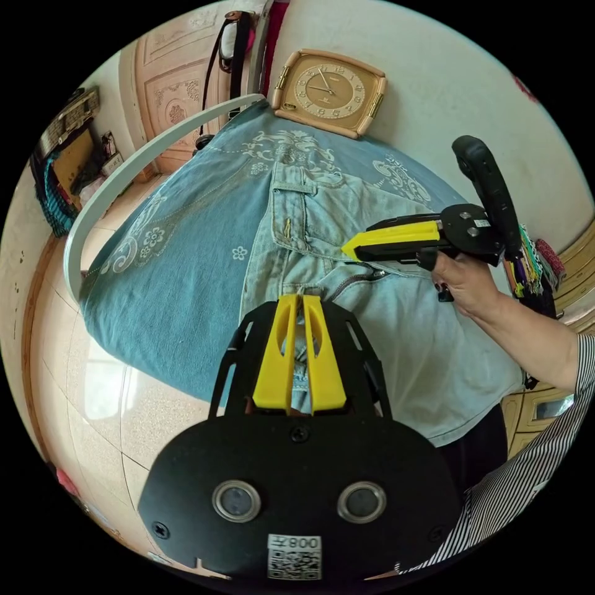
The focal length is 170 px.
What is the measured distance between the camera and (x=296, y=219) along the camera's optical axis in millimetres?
288

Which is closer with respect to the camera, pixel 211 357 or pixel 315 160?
pixel 211 357

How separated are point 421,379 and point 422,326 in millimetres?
101

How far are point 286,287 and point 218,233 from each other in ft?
0.556

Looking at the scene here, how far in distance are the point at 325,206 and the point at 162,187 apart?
0.419 meters

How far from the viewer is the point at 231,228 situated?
0.989 ft

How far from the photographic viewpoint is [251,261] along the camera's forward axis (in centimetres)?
26.5

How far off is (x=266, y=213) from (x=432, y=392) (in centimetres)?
49.5

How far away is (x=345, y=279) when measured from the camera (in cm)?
28.6

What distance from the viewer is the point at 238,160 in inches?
14.72

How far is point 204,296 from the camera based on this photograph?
252 millimetres

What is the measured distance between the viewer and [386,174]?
518 millimetres

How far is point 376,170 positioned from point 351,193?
0.364 meters

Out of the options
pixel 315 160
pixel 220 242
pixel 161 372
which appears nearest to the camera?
pixel 161 372

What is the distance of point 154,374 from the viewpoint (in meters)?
0.208

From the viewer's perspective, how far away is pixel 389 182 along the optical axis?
19.68 inches

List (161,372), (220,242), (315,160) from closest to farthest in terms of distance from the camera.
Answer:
(161,372), (220,242), (315,160)

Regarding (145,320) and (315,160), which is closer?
(145,320)

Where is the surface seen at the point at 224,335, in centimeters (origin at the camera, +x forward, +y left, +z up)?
(24.2, 11.2, -4.9)

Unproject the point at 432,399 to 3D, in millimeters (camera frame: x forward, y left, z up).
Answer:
(250, -266, -192)

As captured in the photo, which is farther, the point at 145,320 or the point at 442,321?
the point at 442,321

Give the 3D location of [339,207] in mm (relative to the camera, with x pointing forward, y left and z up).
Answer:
(314, -80, 191)

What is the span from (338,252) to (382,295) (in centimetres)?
10.8
